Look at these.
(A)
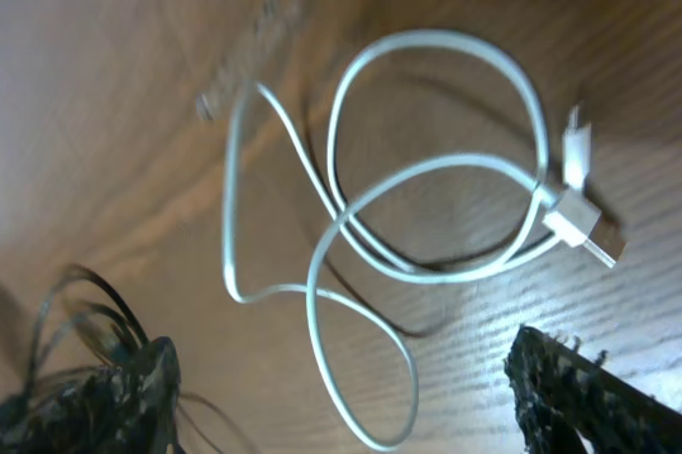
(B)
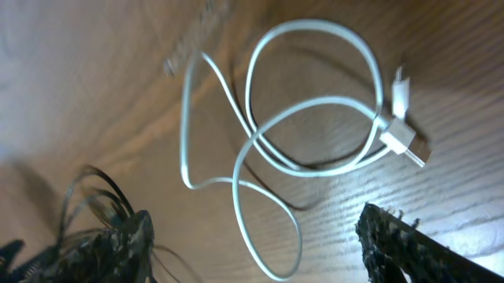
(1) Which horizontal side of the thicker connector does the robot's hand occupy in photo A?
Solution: Left.
